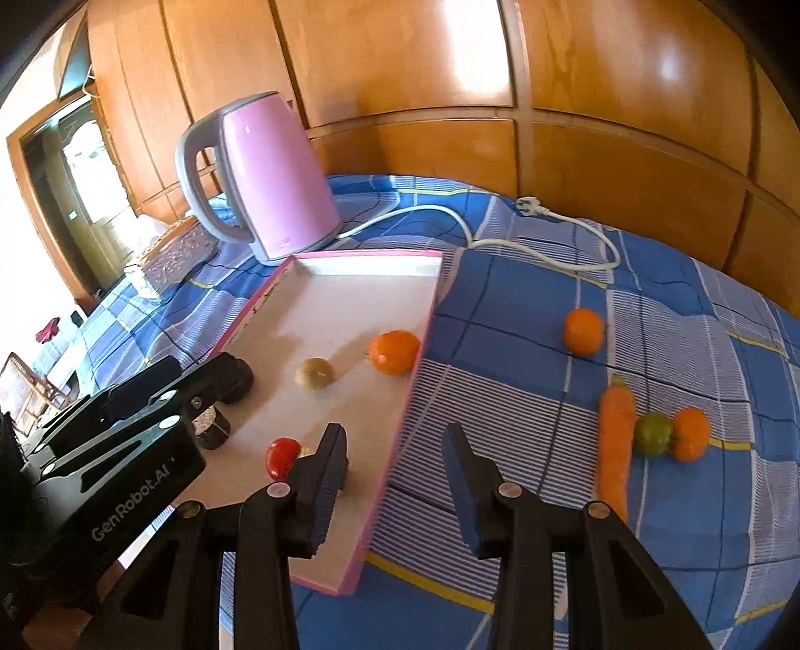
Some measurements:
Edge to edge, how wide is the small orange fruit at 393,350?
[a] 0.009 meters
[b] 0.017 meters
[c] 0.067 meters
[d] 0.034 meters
d
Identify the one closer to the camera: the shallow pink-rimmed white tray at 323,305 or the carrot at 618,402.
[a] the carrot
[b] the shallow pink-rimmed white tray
a
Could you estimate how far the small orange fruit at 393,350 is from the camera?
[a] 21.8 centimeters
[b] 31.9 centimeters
a
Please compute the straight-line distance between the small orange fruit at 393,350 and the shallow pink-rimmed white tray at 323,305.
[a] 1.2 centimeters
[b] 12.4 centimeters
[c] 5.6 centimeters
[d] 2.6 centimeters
b
